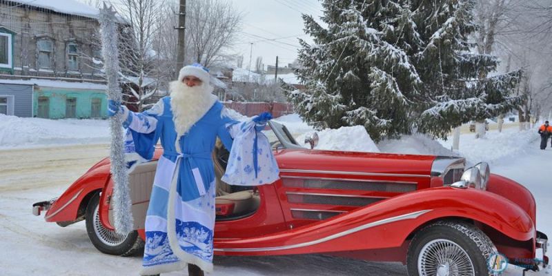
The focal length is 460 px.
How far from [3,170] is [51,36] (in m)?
16.5

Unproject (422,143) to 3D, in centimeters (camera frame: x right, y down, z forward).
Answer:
(405, 14, 1282)

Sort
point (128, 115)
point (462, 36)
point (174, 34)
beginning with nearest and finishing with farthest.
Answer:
1. point (128, 115)
2. point (462, 36)
3. point (174, 34)

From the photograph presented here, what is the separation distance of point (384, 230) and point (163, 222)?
71.5 inches

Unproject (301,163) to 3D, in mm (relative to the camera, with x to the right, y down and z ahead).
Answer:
(244, 244, 4500)

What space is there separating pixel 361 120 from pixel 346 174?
7.57 m

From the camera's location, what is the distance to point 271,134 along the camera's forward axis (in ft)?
17.0

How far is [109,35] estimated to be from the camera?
3.59 meters

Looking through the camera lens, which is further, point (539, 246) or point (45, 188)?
point (45, 188)

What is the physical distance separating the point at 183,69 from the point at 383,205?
2037 mm

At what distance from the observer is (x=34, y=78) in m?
23.5

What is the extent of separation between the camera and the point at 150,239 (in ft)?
12.3

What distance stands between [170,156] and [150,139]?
0.32 m

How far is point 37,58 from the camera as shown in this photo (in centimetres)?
2381

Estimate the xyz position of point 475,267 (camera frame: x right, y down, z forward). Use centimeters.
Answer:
(152, 99, 354)

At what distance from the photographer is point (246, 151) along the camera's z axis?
3.89 metres

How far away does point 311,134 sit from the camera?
5645 mm

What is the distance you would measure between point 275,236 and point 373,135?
8173 mm

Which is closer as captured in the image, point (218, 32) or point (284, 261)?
point (284, 261)

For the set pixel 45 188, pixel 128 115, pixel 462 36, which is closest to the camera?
pixel 128 115

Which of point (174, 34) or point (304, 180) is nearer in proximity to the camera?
point (304, 180)

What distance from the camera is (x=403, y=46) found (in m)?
11.8

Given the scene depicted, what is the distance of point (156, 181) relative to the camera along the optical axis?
12.5ft
